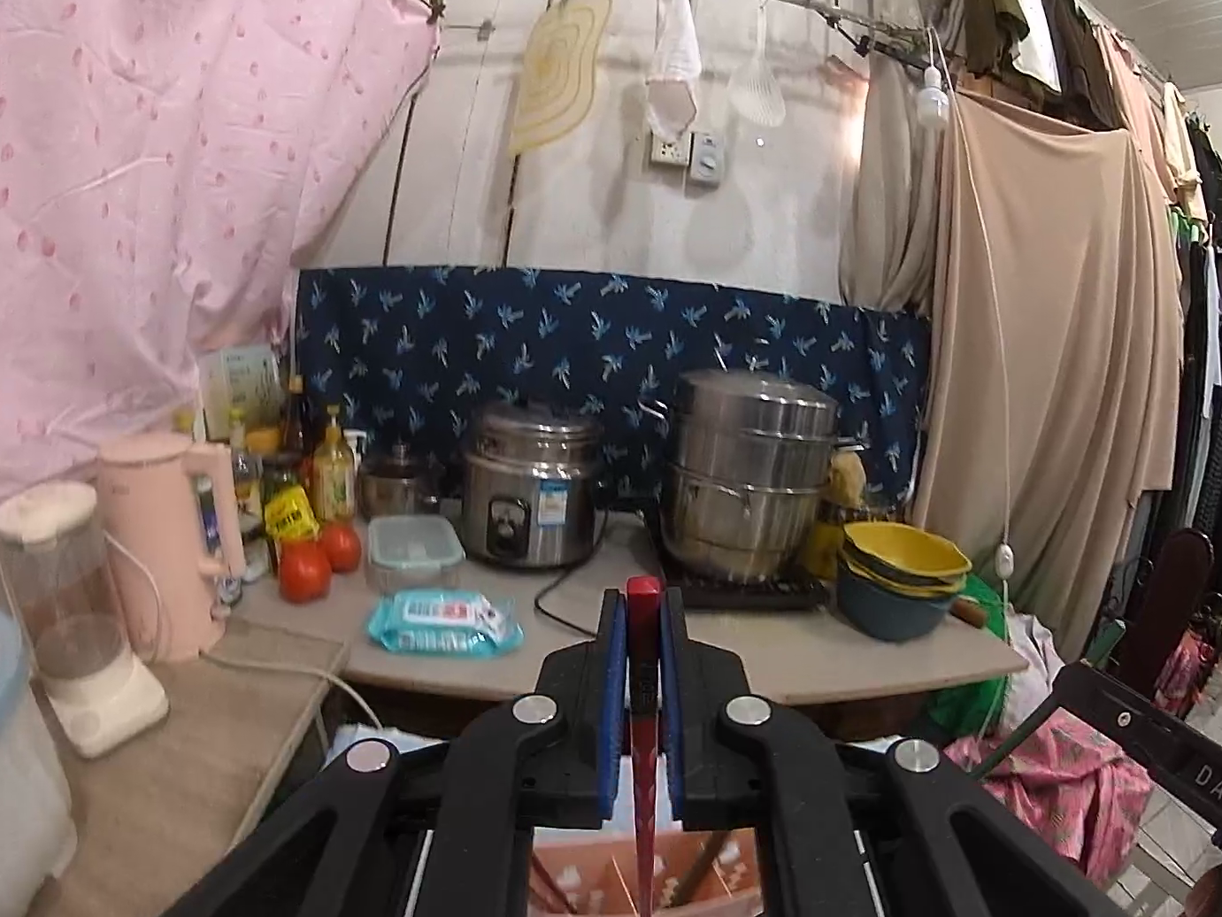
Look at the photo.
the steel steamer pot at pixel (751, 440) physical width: 26 centimeters
